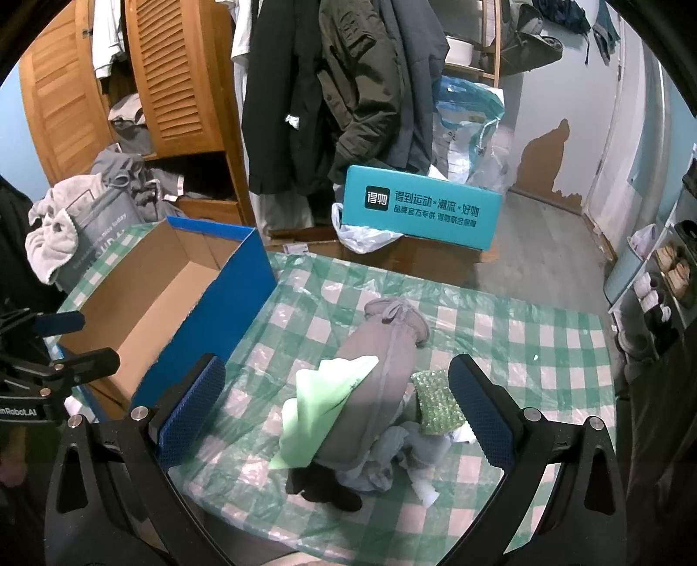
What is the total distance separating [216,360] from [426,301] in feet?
1.110

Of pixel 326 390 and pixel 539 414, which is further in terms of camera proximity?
pixel 326 390

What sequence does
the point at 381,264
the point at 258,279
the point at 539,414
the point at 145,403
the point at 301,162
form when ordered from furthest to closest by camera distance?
1. the point at 381,264
2. the point at 301,162
3. the point at 258,279
4. the point at 145,403
5. the point at 539,414

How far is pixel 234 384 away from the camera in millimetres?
296

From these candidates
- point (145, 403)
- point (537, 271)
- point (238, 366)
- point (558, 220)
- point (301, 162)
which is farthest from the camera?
point (558, 220)

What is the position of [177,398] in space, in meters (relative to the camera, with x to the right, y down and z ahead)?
(-0.052, 0.038, 0.070)

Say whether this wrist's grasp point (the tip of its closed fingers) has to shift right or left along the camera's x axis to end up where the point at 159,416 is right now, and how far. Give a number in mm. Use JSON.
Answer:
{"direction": "left", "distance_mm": 55}

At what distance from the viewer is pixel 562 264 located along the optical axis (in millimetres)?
929

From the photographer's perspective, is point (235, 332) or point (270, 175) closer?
point (235, 332)

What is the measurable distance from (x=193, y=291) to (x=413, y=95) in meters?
0.566

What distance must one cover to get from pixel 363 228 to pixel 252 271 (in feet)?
1.032

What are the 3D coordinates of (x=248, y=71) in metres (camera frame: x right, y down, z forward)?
(-0.221, -0.522, 0.488)

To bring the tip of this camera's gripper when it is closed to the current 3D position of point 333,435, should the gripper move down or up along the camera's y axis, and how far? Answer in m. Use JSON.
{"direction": "down", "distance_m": 0.105}

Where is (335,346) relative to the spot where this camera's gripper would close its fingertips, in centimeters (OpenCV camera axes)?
(-0.4, 5.0, 22.1)

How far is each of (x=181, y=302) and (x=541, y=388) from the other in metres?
0.586

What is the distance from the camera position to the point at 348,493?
0.675ft

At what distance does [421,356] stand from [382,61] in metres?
0.522

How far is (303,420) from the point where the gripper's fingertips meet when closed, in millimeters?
145

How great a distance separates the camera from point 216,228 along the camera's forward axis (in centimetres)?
36.2

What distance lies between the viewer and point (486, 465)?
0.228 metres

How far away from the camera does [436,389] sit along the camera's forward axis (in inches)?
11.11

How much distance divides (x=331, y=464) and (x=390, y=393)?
0.296 ft

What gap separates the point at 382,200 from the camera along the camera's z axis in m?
0.546

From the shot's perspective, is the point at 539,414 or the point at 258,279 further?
the point at 258,279

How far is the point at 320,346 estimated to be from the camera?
348 millimetres

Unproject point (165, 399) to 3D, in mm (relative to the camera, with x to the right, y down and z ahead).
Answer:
(-55, 38, 67)

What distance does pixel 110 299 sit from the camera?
319mm
